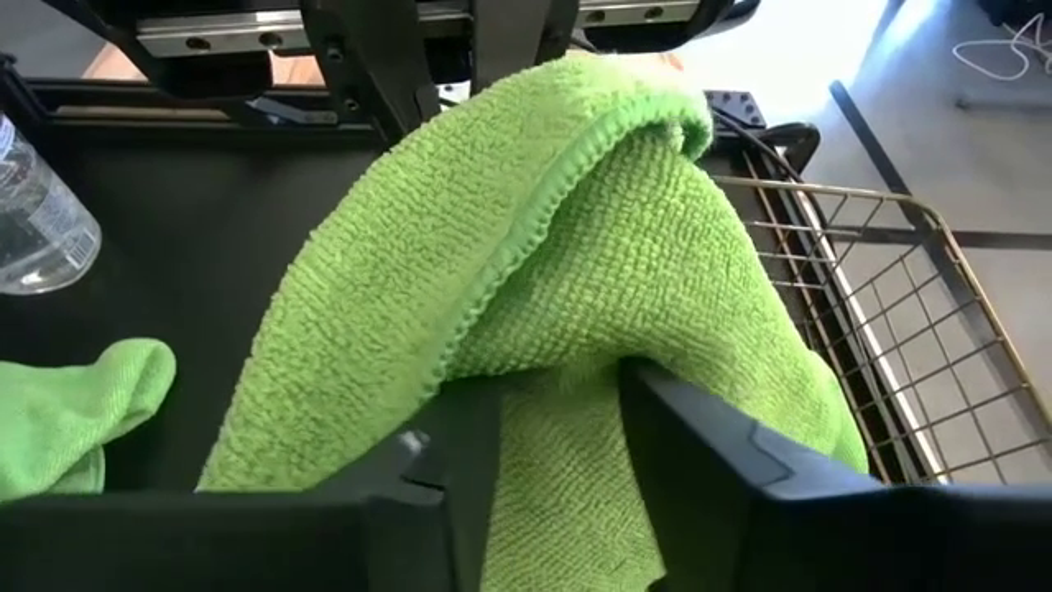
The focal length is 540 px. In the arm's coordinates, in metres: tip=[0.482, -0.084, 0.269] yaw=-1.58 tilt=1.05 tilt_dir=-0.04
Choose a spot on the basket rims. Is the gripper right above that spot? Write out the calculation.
Basket rims: pixel (839, 282)
Going straight down, the gripper lands at: (577, 386)
Gap right in the picture ~ 0.274 m
Gap up in the picture ~ 0.249 m
Picture right, in the arm's axes = (cos(yaw), sin(yaw)) = (cos(-1.58), sin(-1.58)) = (-0.009, -1.000)
Picture up, in the arm's axes = (-sin(yaw), cos(yaw)) = (1.000, -0.009)
Move = gap right * picture right + gap up * picture up = 0.274 * (-0.009, -1.000) + 0.249 * (1.000, -0.009) = (0.247, -0.276) m
Target = tip + move = (0.482, -0.084) + (0.247, -0.276) = (0.729, -0.360) m
Distance to move = sqrt(0.247**2 + (-0.276)**2) = 0.370 m
Lined up (within 0.02 m)? 0.370 >= 0.02, so no
